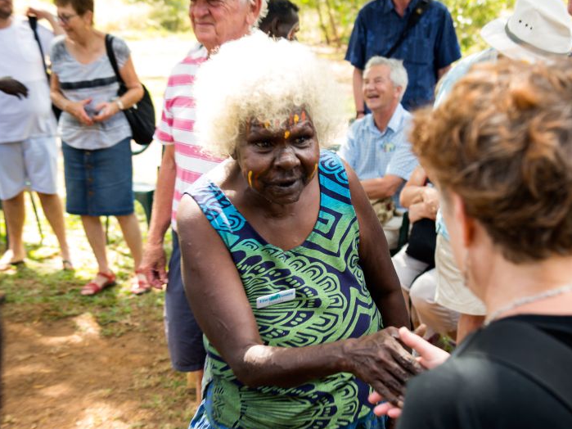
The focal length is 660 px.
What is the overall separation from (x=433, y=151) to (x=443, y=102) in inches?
3.4

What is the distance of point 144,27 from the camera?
21718 mm

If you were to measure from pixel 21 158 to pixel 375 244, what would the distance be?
443cm

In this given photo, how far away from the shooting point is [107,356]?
192 inches

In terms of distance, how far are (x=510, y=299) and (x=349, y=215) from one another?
106 centimetres

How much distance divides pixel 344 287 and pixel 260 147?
20.1 inches

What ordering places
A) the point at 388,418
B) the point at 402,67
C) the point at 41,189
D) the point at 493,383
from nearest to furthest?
the point at 493,383 < the point at 388,418 < the point at 402,67 < the point at 41,189

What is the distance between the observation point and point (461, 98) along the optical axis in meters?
1.11

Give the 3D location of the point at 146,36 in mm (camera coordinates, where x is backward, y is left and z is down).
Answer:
(-20757, 4364, -5555)

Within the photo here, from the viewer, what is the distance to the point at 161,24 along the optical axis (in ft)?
72.5

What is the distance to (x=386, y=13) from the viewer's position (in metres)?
5.81

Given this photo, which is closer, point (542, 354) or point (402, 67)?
point (542, 354)

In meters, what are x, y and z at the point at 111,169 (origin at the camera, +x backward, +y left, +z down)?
(-5.38, 1.41, -0.37)

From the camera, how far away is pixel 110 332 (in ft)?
17.0

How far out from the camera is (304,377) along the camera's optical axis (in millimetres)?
1825

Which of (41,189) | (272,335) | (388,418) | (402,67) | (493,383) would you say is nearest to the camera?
(493,383)

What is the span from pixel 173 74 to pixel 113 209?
7.38 ft

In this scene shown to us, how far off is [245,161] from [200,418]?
0.91 meters

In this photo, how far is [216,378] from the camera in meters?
2.18

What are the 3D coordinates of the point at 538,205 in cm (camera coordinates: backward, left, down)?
(-103, -40, -1)

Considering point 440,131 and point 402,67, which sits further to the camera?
point 402,67

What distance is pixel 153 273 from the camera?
11.2 feet

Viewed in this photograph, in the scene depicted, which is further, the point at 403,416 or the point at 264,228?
the point at 264,228
